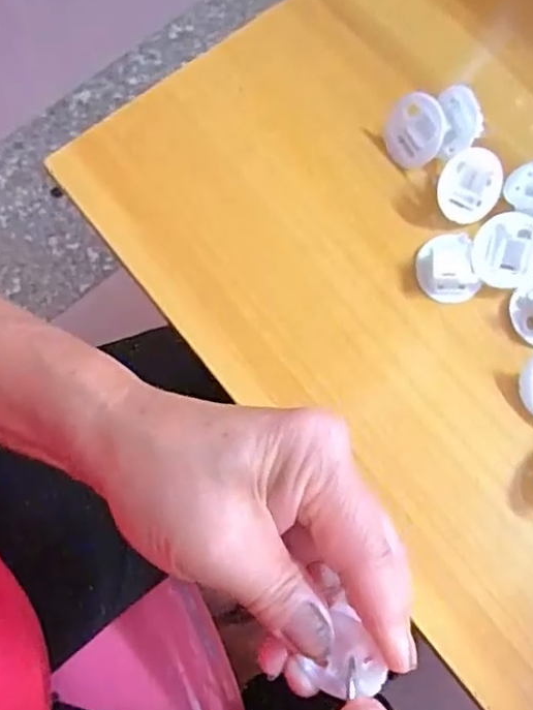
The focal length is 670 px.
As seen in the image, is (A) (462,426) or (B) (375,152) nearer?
(A) (462,426)

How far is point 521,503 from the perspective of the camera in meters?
0.301

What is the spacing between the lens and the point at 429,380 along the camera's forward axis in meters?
0.319

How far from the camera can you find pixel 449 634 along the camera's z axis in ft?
0.923

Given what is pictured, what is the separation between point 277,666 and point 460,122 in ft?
0.866

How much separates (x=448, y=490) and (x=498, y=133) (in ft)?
0.608

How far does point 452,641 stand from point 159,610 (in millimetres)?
231

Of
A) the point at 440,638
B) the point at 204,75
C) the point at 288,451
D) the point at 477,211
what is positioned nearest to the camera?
the point at 288,451

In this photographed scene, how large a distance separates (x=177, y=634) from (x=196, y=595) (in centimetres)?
2.8

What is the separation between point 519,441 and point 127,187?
0.744 ft

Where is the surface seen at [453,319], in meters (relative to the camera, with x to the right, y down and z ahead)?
(0.091, -0.016, 0.329)

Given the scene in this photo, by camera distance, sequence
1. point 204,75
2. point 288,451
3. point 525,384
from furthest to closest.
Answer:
point 204,75 > point 525,384 > point 288,451

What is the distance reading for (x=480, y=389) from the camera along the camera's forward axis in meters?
0.318

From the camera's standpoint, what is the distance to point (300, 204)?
13.70 inches

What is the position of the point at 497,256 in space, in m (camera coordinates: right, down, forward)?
(0.108, -0.044, 0.323)

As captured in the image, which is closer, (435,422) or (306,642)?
(306,642)

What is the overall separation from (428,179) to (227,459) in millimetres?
214

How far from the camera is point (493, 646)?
281 mm

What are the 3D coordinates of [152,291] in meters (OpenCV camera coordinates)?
(-0.055, -0.029, 0.332)

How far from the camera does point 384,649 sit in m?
0.200

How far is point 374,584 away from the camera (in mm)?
197

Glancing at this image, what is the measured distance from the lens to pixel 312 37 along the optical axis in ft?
1.249

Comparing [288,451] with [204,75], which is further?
[204,75]
